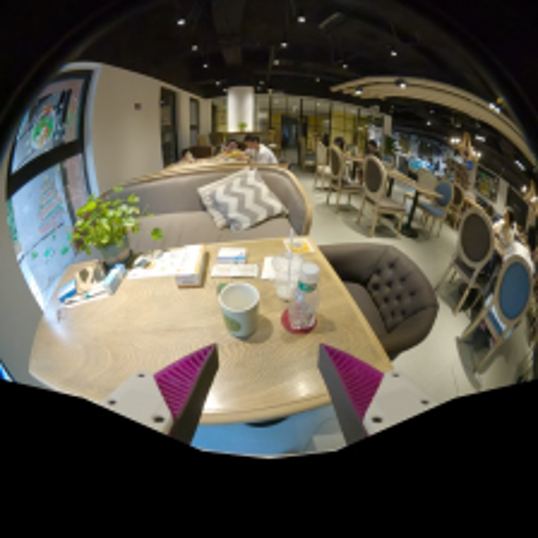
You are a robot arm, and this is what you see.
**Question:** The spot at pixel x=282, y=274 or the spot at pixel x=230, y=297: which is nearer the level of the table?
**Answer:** the spot at pixel x=230, y=297

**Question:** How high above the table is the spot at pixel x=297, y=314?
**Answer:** 53 millimeters

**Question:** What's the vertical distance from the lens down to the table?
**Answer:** 415 millimeters

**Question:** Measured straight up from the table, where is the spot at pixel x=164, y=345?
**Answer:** 0 millimeters

